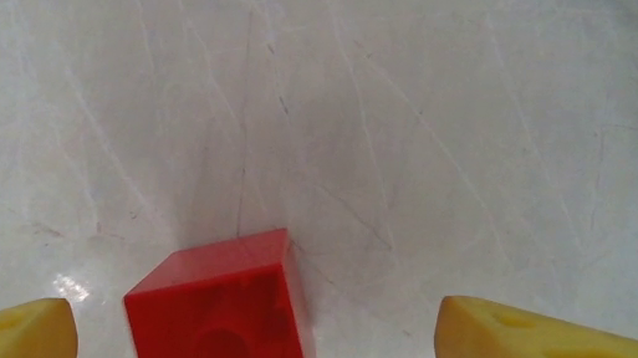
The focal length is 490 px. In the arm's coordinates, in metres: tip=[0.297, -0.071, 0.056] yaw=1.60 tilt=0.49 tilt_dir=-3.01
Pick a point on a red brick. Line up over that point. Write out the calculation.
Red brick: at (223, 351)
Spot straight below the gripper: (254, 325)
Gap right in the picture ≈ -0.005 m
Gap up in the picture ≈ -0.004 m
Picture right, in the arm's axes = (cos(yaw), sin(yaw)) = (cos(1.60), sin(1.60)) = (-0.029, 1.000)
Picture up, in the arm's axes = (-sin(yaw), cos(yaw)) = (-1.000, -0.029)
Move = gap right × picture right + gap up × picture up = -0.005 × (-0.029, 1.000) + (-0.004) × (-1.000, -0.029) = (0.004, -0.005) m
Goal = tip + move = (0.297, -0.071) + (0.004, -0.005) = (0.301, -0.076) m
Distance to move = √(0.004² + (-0.005)²) = 0.006 m
Lined up before moving (within 0.02 m)? 0.006 < 0.02, so yes
